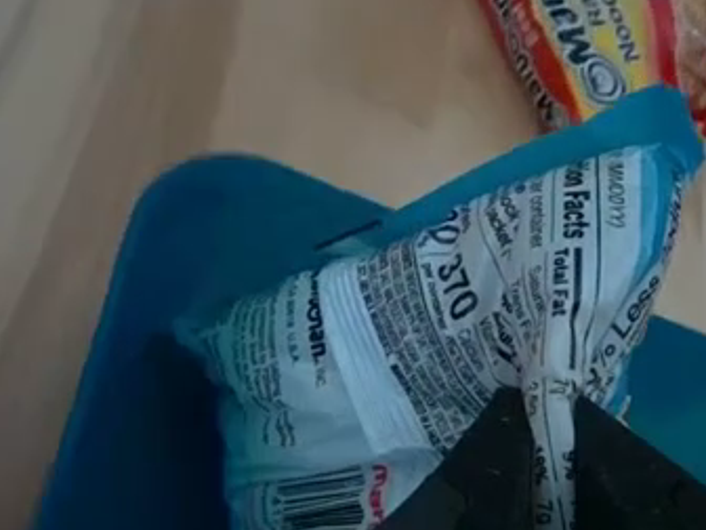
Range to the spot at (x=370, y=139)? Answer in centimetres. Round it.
22 centimetres

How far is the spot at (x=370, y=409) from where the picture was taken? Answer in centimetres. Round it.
12 centimetres

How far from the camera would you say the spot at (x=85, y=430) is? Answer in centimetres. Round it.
16 centimetres

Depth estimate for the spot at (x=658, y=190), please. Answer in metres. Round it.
0.10 metres

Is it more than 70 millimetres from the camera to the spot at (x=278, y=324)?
yes

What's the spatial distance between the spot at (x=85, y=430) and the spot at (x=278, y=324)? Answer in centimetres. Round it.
6 centimetres

